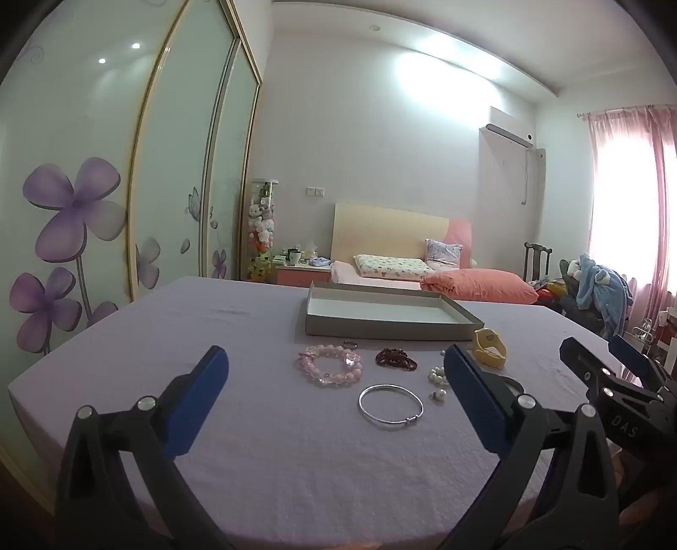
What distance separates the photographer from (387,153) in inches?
92.03

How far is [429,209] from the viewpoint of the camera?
8.176 ft

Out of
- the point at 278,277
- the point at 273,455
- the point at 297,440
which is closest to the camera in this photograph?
the point at 273,455

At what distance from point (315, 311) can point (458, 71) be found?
10.969 feet

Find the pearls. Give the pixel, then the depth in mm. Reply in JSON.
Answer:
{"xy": [436, 374], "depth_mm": 310}

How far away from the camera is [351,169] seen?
2346 mm

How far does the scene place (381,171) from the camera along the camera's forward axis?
237.2cm

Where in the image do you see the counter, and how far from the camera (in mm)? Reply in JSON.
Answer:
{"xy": [126, 338], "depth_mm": 290}

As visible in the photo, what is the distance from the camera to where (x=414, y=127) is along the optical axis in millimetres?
2293

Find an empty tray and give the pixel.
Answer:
(391, 315)

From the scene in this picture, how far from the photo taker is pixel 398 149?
2335 millimetres

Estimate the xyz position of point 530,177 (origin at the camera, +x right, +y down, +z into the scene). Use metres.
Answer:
(2.502, -1.287, 2.508)

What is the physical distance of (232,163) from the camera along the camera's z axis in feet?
6.099

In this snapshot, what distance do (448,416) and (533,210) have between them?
139.95 inches

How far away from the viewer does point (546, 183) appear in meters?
2.372

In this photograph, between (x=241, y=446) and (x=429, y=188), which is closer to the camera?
(x=241, y=446)

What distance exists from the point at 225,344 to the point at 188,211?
4.143 feet

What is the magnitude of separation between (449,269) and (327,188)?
1.379 metres

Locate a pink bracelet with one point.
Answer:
[330,366]

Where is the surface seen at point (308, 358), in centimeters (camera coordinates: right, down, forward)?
(-3.8, 10.8, 32.7)

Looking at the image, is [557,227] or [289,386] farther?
[557,227]
